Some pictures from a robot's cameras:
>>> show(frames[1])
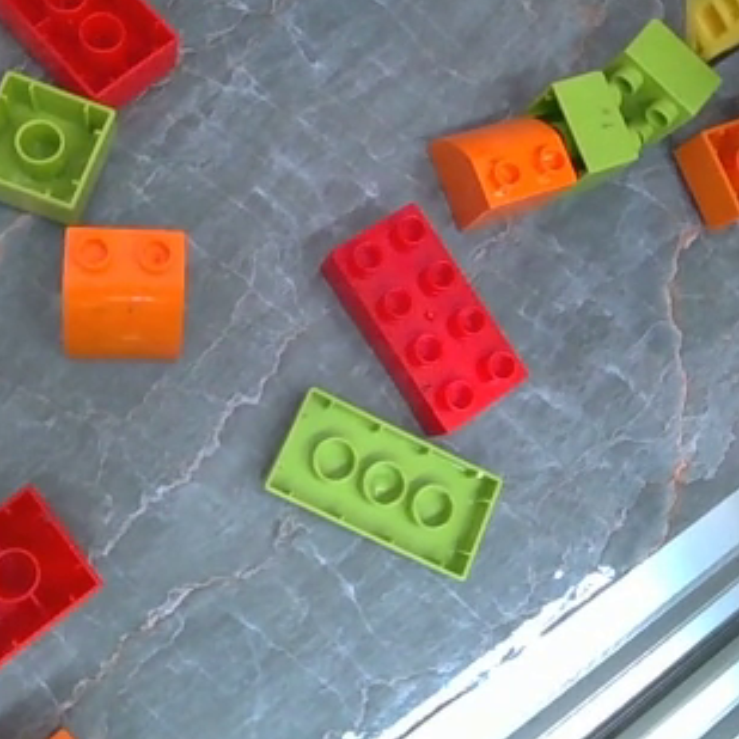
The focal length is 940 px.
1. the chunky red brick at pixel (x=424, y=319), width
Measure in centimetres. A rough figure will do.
3 centimeters
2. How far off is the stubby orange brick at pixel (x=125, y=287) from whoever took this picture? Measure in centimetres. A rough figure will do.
25 centimeters
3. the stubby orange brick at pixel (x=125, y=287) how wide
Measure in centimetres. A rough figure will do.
3 centimeters
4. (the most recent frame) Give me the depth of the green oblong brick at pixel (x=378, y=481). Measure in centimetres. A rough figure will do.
27 centimeters
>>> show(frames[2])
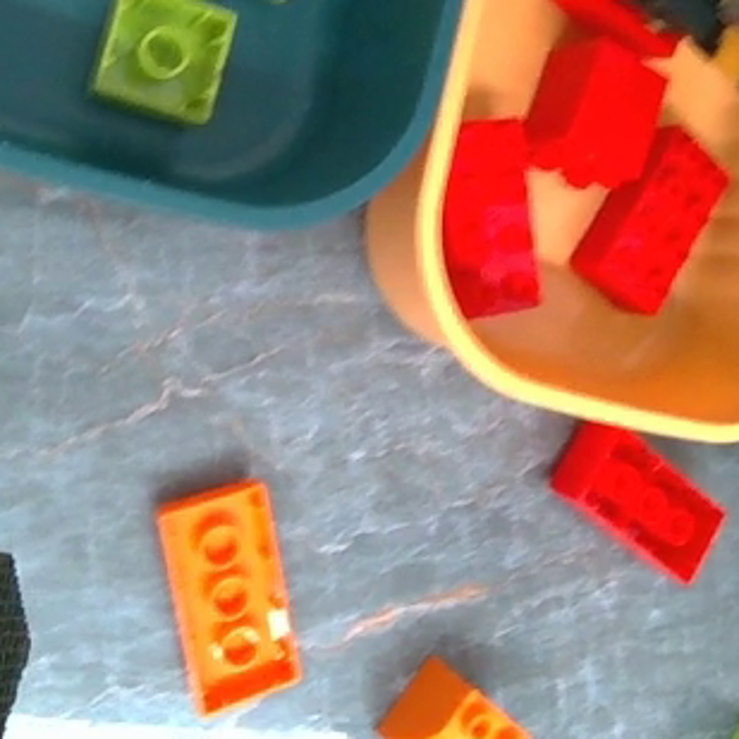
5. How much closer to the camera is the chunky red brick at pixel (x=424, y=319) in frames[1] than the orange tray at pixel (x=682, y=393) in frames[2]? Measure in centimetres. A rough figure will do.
4 centimeters
